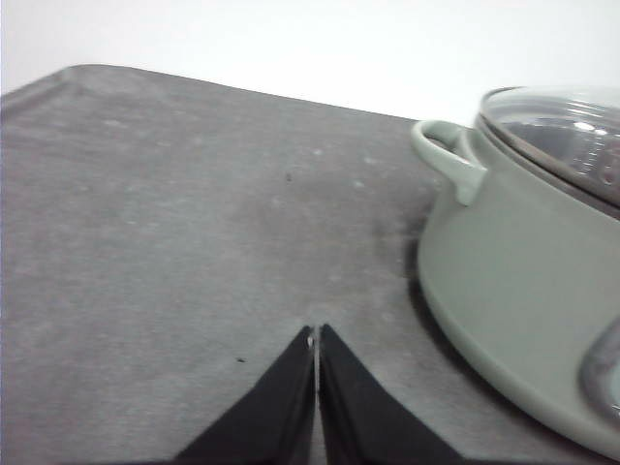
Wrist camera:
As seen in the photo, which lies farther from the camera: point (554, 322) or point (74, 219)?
point (74, 219)
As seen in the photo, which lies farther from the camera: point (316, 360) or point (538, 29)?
point (538, 29)
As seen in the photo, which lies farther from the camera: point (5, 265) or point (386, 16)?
point (386, 16)
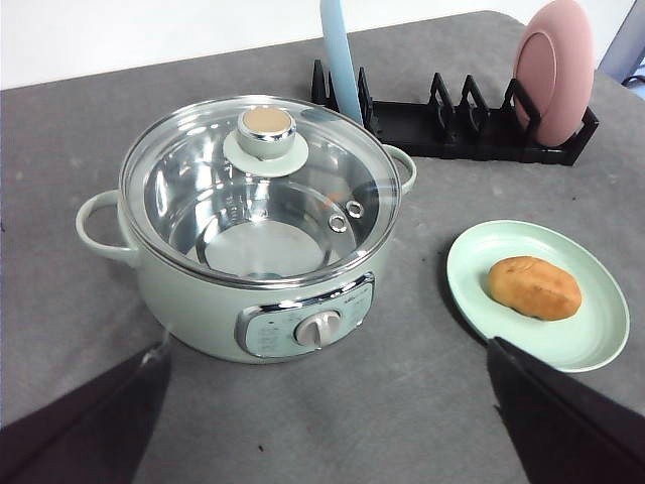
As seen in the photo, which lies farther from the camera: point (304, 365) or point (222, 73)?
point (222, 73)
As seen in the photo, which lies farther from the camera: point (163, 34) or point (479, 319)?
point (163, 34)
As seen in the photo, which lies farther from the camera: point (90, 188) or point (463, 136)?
point (463, 136)
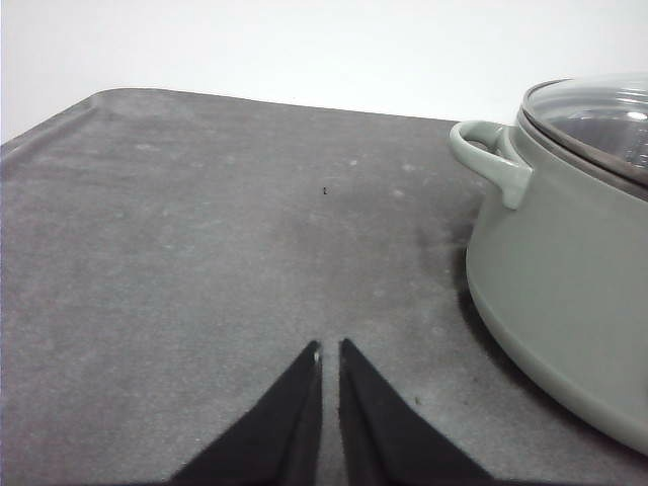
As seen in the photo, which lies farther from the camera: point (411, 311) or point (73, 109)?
point (73, 109)
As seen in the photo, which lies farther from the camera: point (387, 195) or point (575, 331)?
point (387, 195)
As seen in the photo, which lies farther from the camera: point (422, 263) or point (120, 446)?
point (422, 263)
